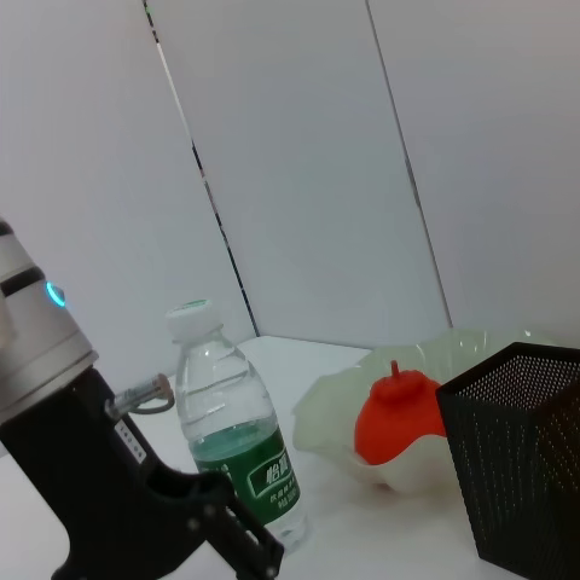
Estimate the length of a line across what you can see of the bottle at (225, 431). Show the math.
Real span ≈ 5.8 cm
Endpoints: (190, 446), (275, 412)
Apparent span = √((275 − 190)² + (446 − 412)²) = 92 px
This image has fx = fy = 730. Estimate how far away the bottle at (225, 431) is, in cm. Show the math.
Distance from the camera = focal length × real span / apparent span = 730 × 5.8 / 92 = 46.0 cm
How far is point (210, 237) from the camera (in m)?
1.011
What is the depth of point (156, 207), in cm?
96.2
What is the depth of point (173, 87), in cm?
96.3
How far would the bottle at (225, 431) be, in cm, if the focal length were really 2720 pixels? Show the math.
Distance from the camera = focal length × real span / apparent span = 2720 × 5.8 / 92 = 171.5 cm
